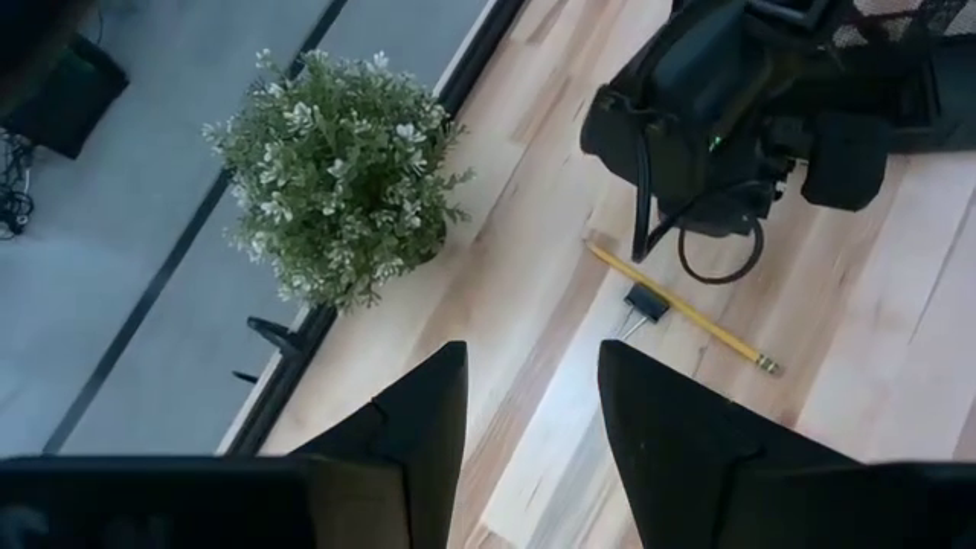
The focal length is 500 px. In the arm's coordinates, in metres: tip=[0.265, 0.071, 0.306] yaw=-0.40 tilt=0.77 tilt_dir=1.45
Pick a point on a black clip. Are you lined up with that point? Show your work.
Black clip: pixel (641, 311)
Spot straight below the gripper: (609, 447)
Offset right in the picture ≈ 0.035 m
Offset up in the picture ≈ 0.106 m
Picture right, in the arm's axes = (cos(yaw), sin(yaw)) = (cos(-0.40), sin(-0.40)) = (0.921, -0.389)
Picture up, in the arm's axes = (-sin(yaw), cos(yaw)) = (0.389, 0.921)
Move = offset right × picture right + offset up × picture up = 0.035 × (0.921, -0.389) + 0.106 × (0.389, 0.921) = (0.073, 0.084) m
New position = tip + move = (0.265, 0.071) + (0.073, 0.084) = (0.338, 0.155) m
Distance to move = √(0.073² + 0.084²) = 0.111 m
Lined up (within 0.02 m)? 0.111 ≥ 0.02, so no
